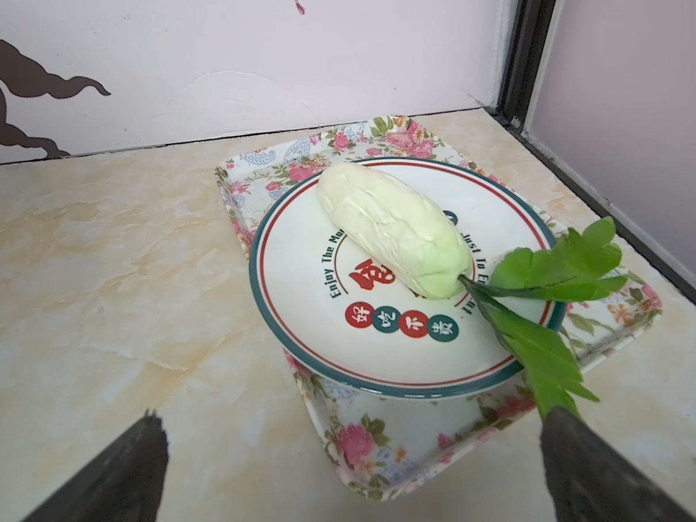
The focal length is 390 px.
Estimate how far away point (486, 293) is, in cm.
22.8
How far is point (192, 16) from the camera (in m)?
0.421
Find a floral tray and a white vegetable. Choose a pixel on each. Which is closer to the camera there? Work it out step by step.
Floral tray: at (392, 442), depth ~ 18.8 cm
White vegetable: at (392, 220), depth ~ 25.0 cm
Compare the depths: 18.8 < 25.0
Answer: floral tray
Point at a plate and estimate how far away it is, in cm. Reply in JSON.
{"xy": [400, 345], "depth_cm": 22.7}
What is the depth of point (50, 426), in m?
0.204
